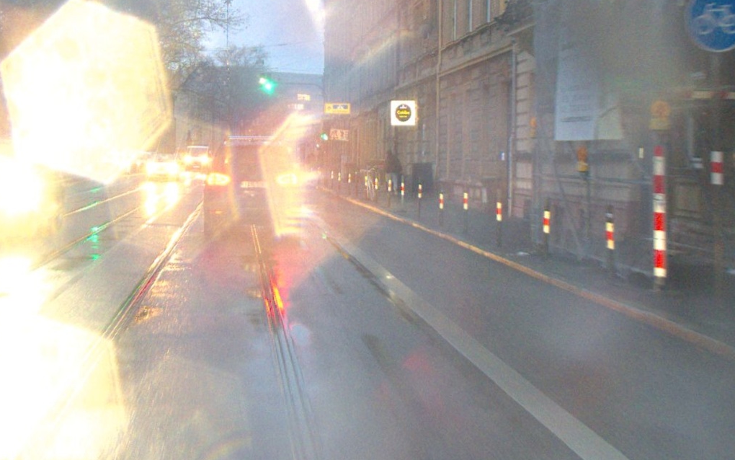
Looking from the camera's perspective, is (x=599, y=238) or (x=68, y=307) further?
(x=599, y=238)

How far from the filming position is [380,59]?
61.5 metres

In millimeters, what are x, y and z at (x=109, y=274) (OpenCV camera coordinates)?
(-3200, 527, 14284)

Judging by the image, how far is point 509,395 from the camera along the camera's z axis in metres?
7.64

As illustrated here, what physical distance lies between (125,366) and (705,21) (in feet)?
20.7

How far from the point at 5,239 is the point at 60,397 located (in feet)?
40.8

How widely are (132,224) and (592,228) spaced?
978 centimetres

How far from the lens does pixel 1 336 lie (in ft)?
29.8

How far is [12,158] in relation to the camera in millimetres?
18904

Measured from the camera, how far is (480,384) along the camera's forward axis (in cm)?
801

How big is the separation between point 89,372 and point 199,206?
12.7 m

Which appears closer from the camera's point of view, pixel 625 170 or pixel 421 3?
pixel 625 170

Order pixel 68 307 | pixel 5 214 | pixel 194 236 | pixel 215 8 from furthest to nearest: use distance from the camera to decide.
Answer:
pixel 215 8 → pixel 194 236 → pixel 5 214 → pixel 68 307

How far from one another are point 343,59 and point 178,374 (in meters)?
54.2

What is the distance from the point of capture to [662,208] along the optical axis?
1325 cm

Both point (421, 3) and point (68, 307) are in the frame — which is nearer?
point (68, 307)

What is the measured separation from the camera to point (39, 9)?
42.8 m

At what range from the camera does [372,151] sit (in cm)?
6195

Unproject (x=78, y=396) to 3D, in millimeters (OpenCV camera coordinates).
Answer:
(-1820, 998, 7265)

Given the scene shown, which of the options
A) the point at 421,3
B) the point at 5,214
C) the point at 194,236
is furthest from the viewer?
the point at 421,3

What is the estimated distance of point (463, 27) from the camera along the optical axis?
122ft

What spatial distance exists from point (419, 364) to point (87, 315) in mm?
3574

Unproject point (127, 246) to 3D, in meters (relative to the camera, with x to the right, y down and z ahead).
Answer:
(-3.76, 0.26, 17.99)
